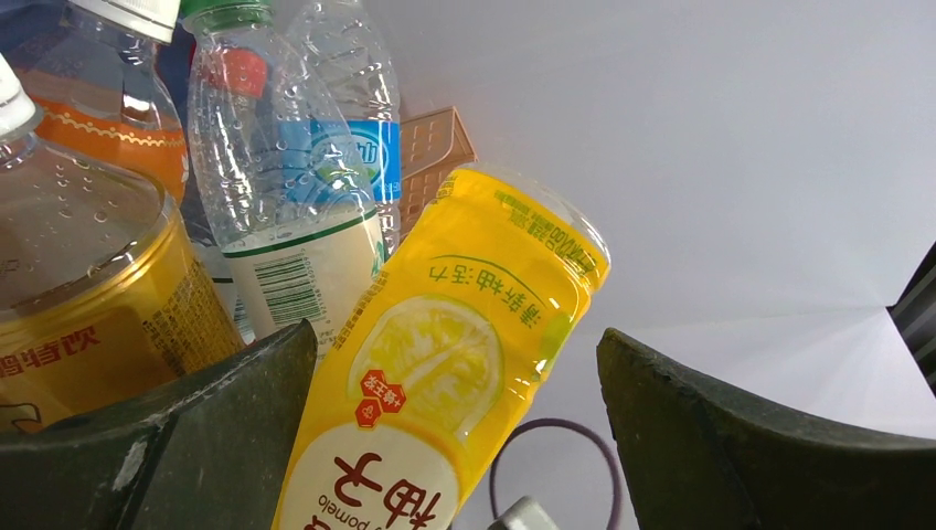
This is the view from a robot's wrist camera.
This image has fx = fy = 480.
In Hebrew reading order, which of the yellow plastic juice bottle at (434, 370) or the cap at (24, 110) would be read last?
the cap
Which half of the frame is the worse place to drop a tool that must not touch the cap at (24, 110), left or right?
left
